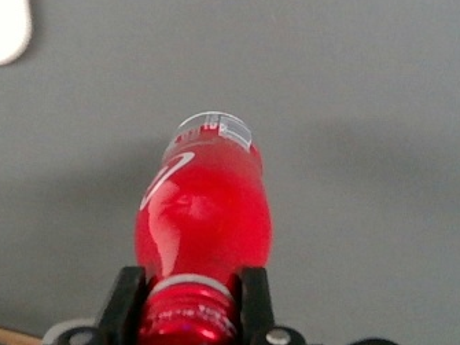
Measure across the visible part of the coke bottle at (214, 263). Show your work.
Real size ~ 3.8 cm
Opposite edges: (138, 262), (262, 265)
Apparent size = sqrt((262 - 138)**2 + (265 - 262)**2) = 124 px
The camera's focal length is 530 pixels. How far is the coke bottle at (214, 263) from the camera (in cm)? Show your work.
Depth = focal length * real size / apparent size = 530 * 3.8 / 124 = 16.2 cm
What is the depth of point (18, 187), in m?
0.461
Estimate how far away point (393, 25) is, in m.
0.423
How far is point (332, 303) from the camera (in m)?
0.469
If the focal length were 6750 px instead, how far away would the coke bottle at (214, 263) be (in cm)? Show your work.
Depth = focal length * real size / apparent size = 6750 * 3.8 / 124 = 206.9 cm
